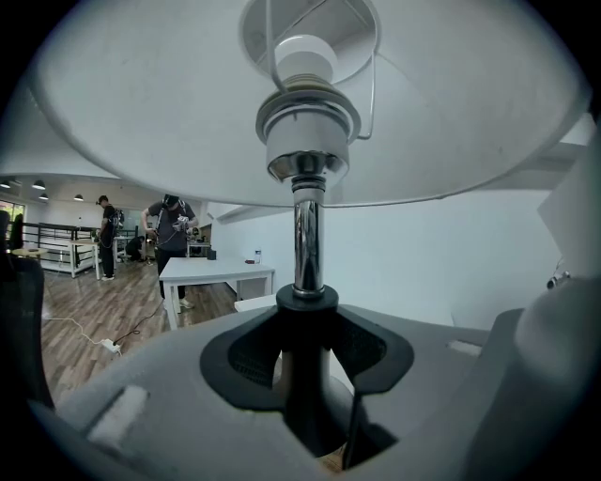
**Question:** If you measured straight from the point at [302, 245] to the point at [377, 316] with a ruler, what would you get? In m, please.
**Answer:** 0.07 metres

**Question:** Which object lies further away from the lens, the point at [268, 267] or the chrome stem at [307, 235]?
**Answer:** The point at [268, 267]

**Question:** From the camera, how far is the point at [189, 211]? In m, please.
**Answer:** 1.69 metres

